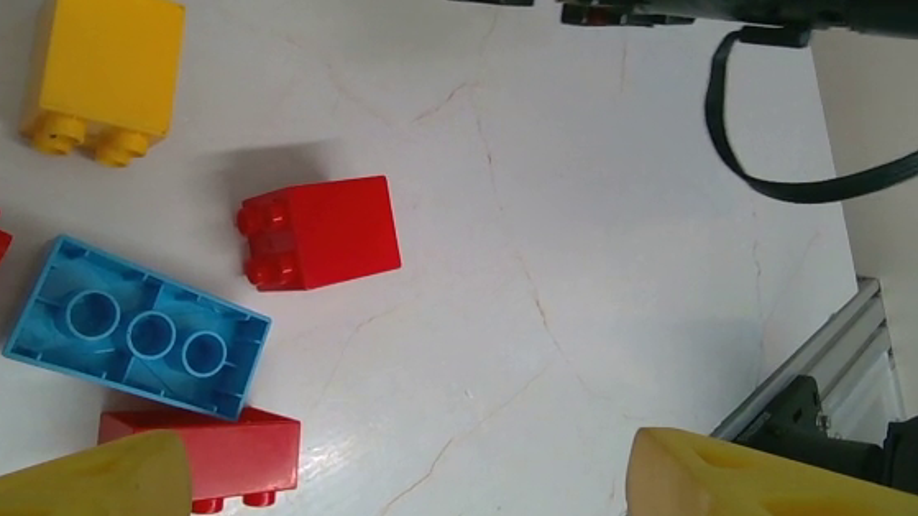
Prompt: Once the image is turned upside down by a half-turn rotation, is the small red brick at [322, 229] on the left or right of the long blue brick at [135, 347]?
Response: Left.

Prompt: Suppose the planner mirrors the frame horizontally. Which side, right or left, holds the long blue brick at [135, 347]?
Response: Right.

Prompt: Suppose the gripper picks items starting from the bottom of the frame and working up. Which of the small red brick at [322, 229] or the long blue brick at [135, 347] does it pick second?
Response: The small red brick.

